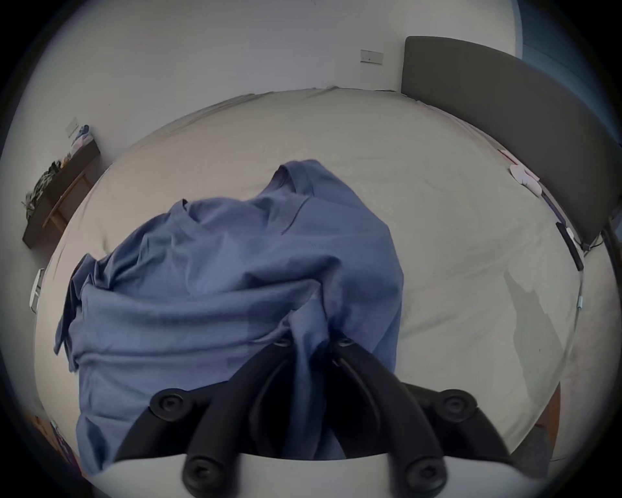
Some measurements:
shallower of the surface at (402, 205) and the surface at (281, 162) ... the surface at (402, 205)
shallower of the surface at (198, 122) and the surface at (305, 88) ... the surface at (198, 122)
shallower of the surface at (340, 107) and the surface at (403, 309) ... the surface at (403, 309)
